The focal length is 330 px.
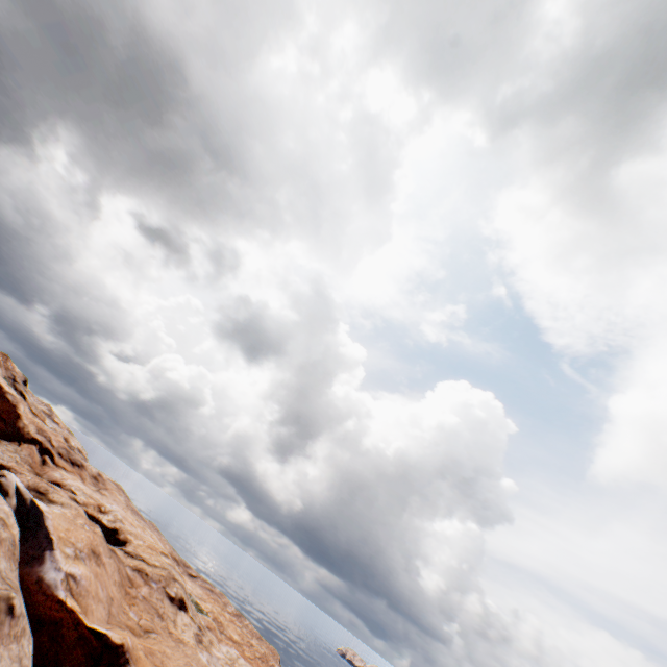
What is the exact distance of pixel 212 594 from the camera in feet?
165

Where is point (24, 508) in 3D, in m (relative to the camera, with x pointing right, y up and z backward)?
(-20.53, -11.60, -22.16)

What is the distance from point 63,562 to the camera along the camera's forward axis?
69.1 ft

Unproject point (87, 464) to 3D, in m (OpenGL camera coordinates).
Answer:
(-35.04, -18.59, -47.41)

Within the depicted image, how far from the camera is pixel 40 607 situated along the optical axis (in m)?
18.8

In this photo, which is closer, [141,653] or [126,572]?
[141,653]

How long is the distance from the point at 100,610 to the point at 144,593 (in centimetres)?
719

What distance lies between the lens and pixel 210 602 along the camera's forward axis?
47812 mm

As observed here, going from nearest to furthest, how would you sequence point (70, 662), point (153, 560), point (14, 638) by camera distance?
1. point (14, 638)
2. point (70, 662)
3. point (153, 560)

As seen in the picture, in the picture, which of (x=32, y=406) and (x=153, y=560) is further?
(x=32, y=406)

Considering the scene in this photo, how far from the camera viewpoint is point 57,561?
20812mm

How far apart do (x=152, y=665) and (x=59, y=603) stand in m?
7.81

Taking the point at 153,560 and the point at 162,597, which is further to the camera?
the point at 153,560

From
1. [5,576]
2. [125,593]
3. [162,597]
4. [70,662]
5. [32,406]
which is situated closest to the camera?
[5,576]

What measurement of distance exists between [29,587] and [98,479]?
33361 millimetres

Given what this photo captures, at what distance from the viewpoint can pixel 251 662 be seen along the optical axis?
42062 mm

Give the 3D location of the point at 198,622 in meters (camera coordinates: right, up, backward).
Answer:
(-12.98, -27.80, -32.06)

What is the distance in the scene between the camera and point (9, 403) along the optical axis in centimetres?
3841

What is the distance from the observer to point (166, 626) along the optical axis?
90.0 ft

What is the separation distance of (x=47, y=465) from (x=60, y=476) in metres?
2.39

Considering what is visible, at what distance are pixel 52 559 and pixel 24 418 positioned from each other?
27542 mm

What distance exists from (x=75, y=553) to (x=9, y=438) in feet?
83.3

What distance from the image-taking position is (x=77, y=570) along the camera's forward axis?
21.6m
